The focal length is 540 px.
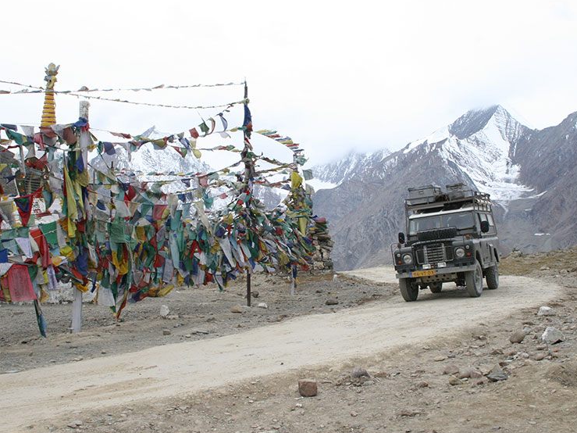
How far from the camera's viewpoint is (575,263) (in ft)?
69.0

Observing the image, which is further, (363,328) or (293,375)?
(363,328)

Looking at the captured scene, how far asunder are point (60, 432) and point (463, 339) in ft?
17.9

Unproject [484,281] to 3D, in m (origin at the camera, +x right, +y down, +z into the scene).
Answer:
(6.12, 2.04, 17.17)

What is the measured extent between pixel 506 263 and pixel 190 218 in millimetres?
18393

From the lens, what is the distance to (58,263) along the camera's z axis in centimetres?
902

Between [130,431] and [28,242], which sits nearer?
[130,431]

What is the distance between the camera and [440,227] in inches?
556

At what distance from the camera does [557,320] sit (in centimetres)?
855

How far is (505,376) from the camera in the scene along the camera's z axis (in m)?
5.40

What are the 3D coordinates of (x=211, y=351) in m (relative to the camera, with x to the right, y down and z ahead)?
(-1.19, 2.07, 8.38)

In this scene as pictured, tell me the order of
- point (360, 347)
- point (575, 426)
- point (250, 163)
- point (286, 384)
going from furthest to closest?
point (250, 163)
point (360, 347)
point (286, 384)
point (575, 426)

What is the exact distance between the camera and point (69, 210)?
907cm

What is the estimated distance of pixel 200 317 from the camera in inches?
491

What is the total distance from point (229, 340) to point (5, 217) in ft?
14.8

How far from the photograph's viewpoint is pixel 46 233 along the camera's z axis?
8.94 meters

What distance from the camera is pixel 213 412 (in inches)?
205

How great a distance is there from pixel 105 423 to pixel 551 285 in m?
12.9

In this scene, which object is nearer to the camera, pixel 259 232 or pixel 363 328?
pixel 363 328

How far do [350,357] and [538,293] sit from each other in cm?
767

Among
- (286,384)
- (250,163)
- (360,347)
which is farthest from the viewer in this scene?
(250,163)

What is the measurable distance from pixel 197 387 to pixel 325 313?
288 inches

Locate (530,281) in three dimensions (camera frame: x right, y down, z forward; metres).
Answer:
(7.11, 1.92, 16.19)
